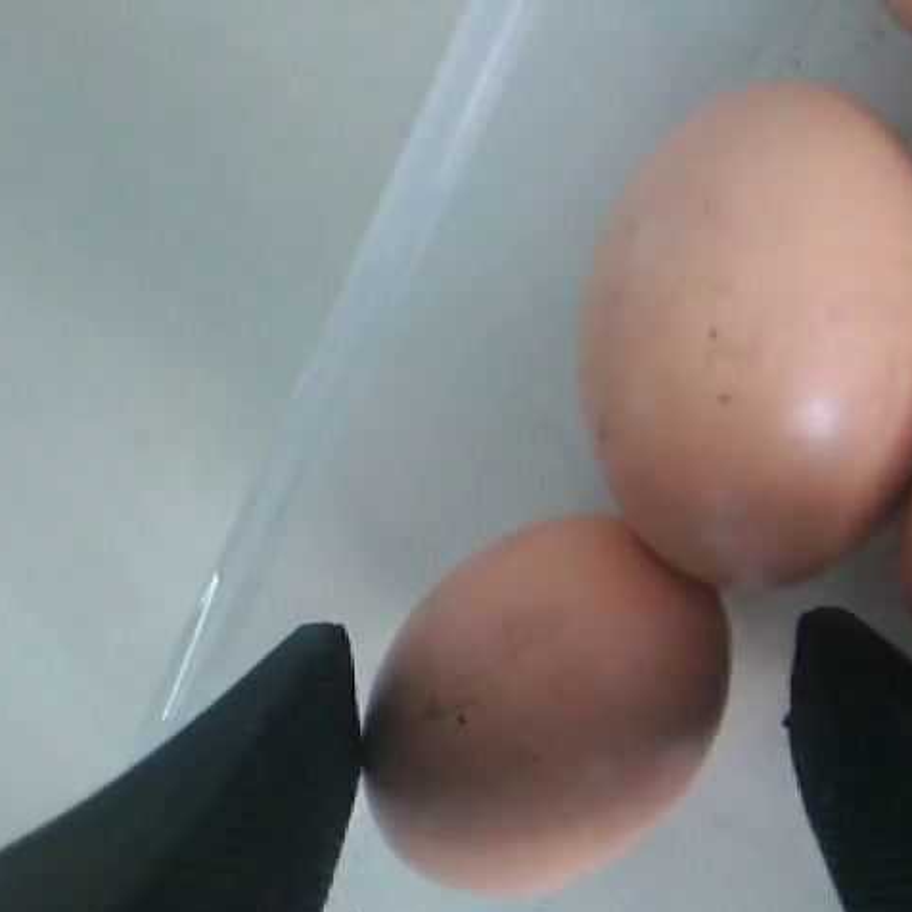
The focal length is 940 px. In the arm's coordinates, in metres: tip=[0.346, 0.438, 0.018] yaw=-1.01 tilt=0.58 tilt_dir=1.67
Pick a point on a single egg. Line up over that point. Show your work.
Single egg: at (543, 709)
Spot straight below the gripper: (572, 687)
Offset right in the picture ~ 0.005 m (measured parallel to the ground, though from here the point appears left of the landing spot)
Offset up in the picture ~ 0.005 m (measured parallel to the ground, though from here the point appears below the landing spot)
Picture right, in the arm's axes = (cos(yaw), sin(yaw)) = (cos(-1.01), sin(-1.01)) = (0.532, -0.847)
Picture up, in the arm's axes = (-sin(yaw), cos(yaw)) = (0.847, 0.532)
Move = offset right * picture right + offset up * picture up = 0.005 * (0.532, -0.847) + 0.005 * (0.847, 0.532) = (0.007, -0.002) m
Goal = tip + move = (0.346, 0.438) + (0.007, -0.002) = (0.353, 0.436) m
Length of the move = sqrt(0.007**2 + (-0.002)**2) = 0.007 m
Lined up to begin with (within 0.02 m)? 0.007 < 0.02, so yes
